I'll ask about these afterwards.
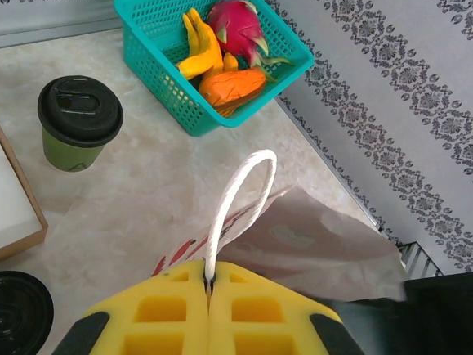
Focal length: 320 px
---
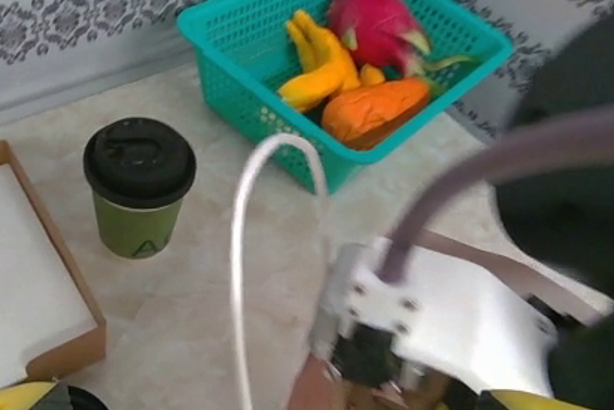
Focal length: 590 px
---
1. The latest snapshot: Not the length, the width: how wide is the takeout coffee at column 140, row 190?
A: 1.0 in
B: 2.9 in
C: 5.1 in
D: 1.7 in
B
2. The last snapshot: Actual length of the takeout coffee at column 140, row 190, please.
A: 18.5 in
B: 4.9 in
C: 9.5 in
B
